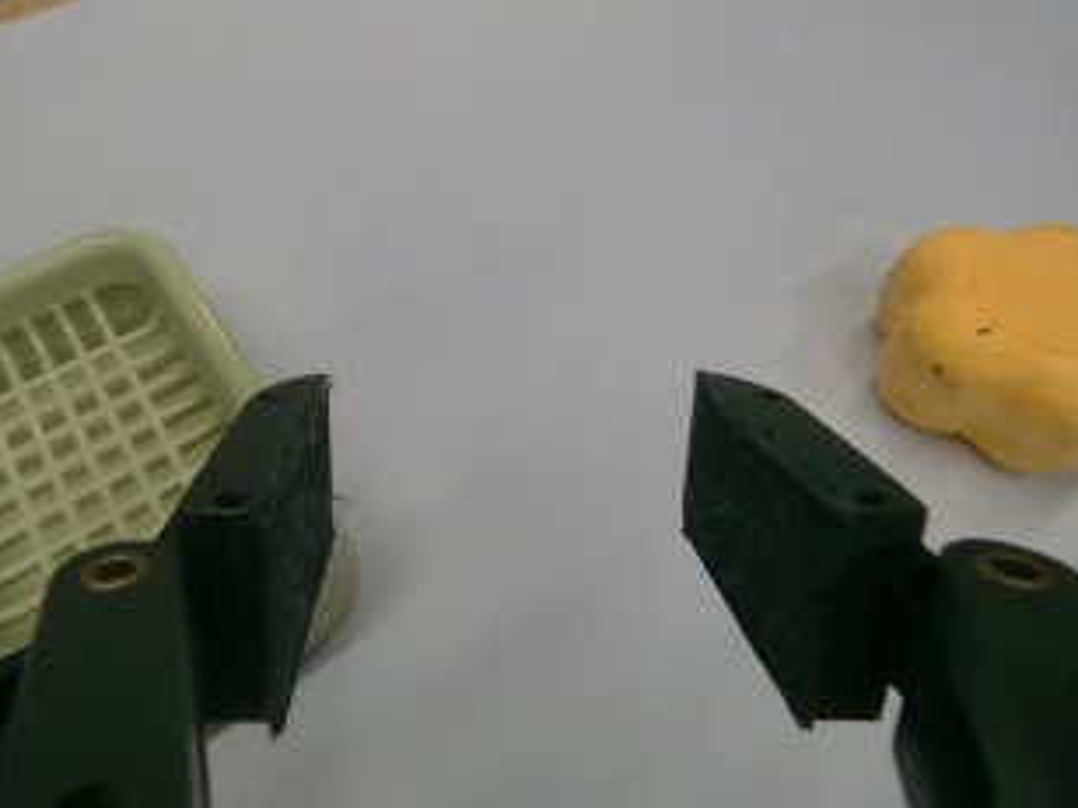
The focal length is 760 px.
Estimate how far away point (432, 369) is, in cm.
21.4
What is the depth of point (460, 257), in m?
0.238
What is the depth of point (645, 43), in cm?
30.0
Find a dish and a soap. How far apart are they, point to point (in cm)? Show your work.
Dish: at (19, 442), depth ≈ 19.0 cm
Soap: at (1023, 341), depth ≈ 16.9 cm
Gap in the image plane ≈ 23.8 cm
Depth gap = 19.0 - 16.9 = 2.1 cm
Straight-line distance = sqrt(gap in the image plane^2 + depth gap^2) = sqrt(23.8^2 + 2.1^2) = 23.9 cm
